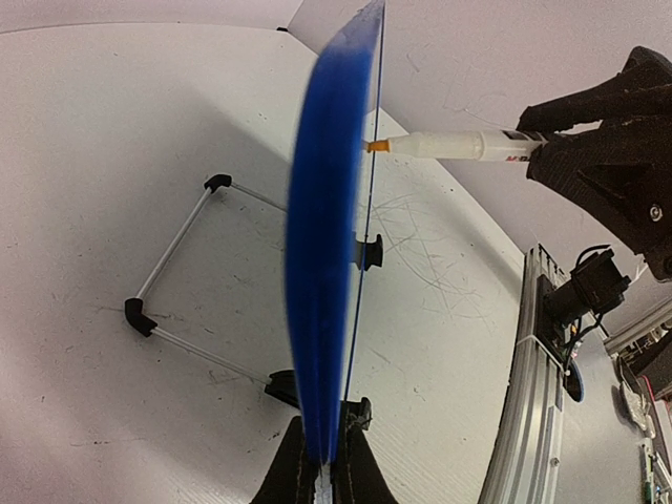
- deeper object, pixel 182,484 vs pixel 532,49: pixel 532,49
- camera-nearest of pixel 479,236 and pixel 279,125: pixel 279,125
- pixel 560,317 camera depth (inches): 19.1
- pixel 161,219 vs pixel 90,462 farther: pixel 161,219
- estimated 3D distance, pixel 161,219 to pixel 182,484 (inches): 7.3
